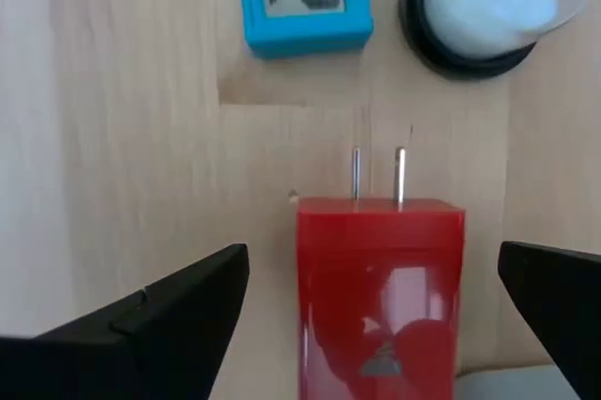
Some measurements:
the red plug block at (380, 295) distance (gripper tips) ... 1.6cm.
